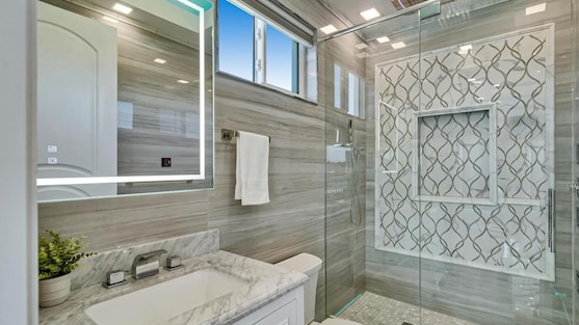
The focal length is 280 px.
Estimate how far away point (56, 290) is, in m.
0.89
